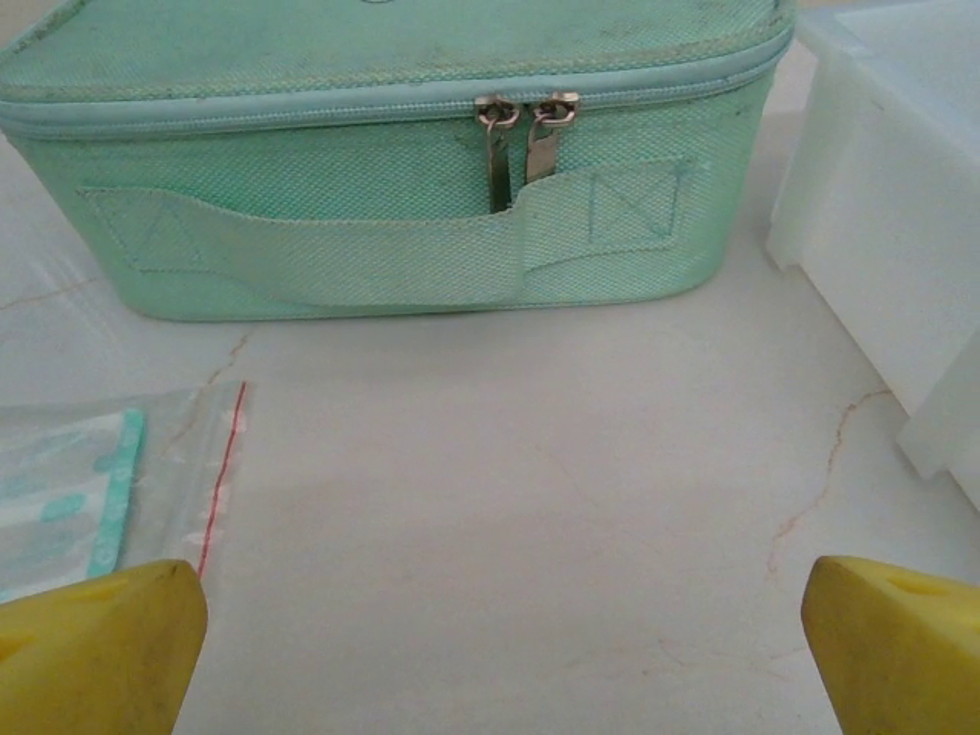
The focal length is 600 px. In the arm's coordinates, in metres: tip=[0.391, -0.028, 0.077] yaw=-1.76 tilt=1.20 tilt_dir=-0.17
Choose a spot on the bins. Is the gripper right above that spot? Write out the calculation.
Bins: at (888, 199)
Where the gripper would land: (518, 702)
Offset right in the image ≈ 0.110 m
Offset up in the image ≈ 0.110 m
Image right, in the arm's axes = (cos(yaw), sin(yaw)) = (cos(-1.76), sin(-1.76)) = (-0.188, -0.982)
Image up, in the arm's axes = (-sin(yaw), cos(yaw)) = (0.982, -0.188)
Move = offset right × image right + offset up × image up = 0.110 × (-0.188, -0.982) + 0.110 × (0.982, -0.188) = (0.087, -0.129) m
New position = tip + move = (0.391, -0.028) + (0.087, -0.129) = (0.478, -0.157) m
Distance to move = √(0.087² + (-0.129)²) = 0.156 m
Lined up (within 0.02 m)? 0.156 ≥ 0.02, so no
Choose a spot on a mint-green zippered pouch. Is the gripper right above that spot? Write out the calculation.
Mint-green zippered pouch: at (398, 169)
Where the gripper would land: (518, 702)
Offset right in the image ≈ -0.027 m
Offset up in the image ≈ 0.118 m
Image right, in the arm's axes = (cos(yaw), sin(yaw)) = (cos(-1.76), sin(-1.76)) = (-0.188, -0.982)
Image up, in the arm's axes = (-sin(yaw), cos(yaw)) = (0.982, -0.188)
Move = offset right × image right + offset up × image up = -0.027 × (-0.188, -0.982) + 0.118 × (0.982, -0.188) = (0.121, 0.004) m
New position = tip + move = (0.391, -0.028) + (0.121, 0.004) = (0.512, -0.024) m
Distance to move = √(0.121² + 0.004²) = 0.121 m
Lined up (within 0.02 m)? 0.121 ≥ 0.02, so no
